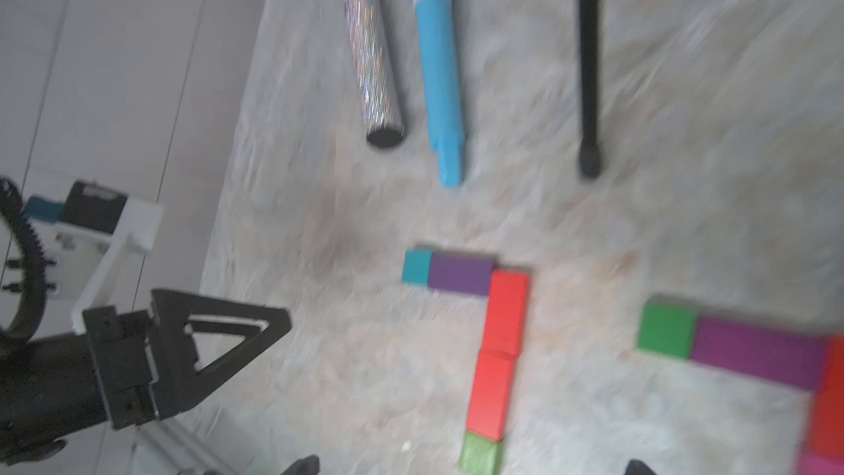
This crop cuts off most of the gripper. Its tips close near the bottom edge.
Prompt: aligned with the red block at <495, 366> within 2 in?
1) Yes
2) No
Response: 2

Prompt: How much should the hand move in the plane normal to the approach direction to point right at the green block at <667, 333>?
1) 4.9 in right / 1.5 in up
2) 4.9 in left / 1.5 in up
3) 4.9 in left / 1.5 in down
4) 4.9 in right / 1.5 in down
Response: 4

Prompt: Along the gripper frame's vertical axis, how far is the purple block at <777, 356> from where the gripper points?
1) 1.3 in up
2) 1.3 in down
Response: 2

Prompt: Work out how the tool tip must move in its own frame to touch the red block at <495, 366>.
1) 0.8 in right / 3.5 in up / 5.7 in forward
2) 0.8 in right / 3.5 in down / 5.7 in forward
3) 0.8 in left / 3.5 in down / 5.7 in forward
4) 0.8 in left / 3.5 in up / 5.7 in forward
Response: 2

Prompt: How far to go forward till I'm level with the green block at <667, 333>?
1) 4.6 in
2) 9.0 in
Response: 1

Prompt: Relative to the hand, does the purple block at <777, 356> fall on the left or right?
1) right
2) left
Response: 1

